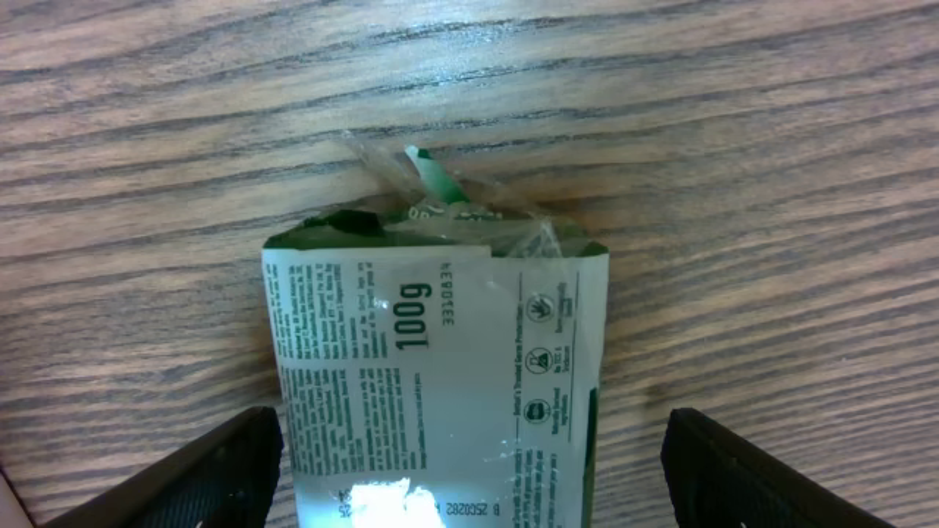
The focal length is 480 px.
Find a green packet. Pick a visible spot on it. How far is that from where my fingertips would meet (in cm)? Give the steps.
Where the fingertips would meet: at (464, 437), depth: about 9.5 cm
Green packet: at (437, 298), depth: about 7.2 cm
Forward = object depth - fingertip depth = 7.2 - 9.5 = -2.3 cm
Right of the fingertips: about -0.4 cm
Down from the fingertips: about -2.9 cm
Total distance = sqrt(forward^2 + right^2 + down^2) = sqrt((-2.3)^2 + (-0.4)^2 + (-2.9)^2) = 3.7 cm
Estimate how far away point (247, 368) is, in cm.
10.6
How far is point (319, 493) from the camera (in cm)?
7.9
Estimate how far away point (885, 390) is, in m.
0.109
